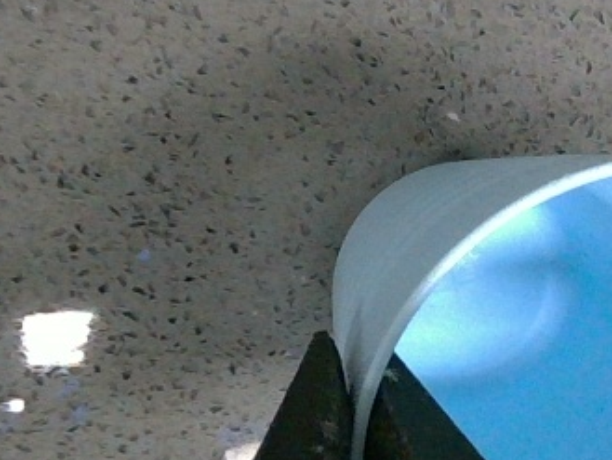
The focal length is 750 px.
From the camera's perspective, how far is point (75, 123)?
6.36 inches

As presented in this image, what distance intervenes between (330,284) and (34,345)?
0.227 ft

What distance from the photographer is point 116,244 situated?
16.6cm

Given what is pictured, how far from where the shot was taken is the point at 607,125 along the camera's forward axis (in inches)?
7.43

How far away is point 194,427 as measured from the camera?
0.572 feet

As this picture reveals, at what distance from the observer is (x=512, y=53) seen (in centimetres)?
18.2

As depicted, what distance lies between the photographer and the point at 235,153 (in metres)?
0.170

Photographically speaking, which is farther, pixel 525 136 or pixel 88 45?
pixel 525 136

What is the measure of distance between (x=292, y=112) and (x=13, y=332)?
8.0 cm

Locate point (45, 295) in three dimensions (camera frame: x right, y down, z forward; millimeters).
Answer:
(-58, 15, 164)

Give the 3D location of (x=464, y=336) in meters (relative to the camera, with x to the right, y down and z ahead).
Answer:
(0.038, 0.026, 0.183)

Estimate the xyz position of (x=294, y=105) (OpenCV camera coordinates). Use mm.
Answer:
(-3, -29, 171)

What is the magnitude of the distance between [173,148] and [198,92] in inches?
0.54

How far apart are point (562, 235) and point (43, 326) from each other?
0.121m

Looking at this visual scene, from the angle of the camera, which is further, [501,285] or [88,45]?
[501,285]

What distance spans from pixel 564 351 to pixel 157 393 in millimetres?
96

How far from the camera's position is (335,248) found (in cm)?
17.7

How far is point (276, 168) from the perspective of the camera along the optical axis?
0.172 metres

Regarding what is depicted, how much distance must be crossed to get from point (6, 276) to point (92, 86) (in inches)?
1.82

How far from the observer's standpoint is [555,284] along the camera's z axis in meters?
0.182
